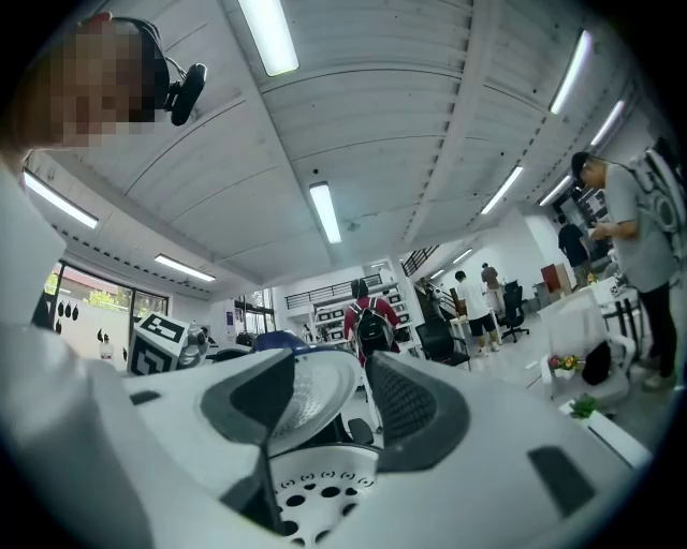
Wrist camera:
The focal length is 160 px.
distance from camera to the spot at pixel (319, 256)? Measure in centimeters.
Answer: Estimated at 354 centimeters.
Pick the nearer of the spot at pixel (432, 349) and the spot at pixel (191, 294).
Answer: The spot at pixel (432, 349) is closer to the camera.
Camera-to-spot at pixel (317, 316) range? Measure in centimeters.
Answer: Depth: 320 centimeters.
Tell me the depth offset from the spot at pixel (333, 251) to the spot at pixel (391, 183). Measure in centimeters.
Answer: Just about -147 centimeters.
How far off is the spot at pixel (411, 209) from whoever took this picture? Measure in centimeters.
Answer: I'd say 263 centimeters.
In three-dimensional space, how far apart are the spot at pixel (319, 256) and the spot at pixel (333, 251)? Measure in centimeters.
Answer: Just about 33 centimeters.
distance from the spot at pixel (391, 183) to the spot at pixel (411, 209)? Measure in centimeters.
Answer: roughly 86 centimeters
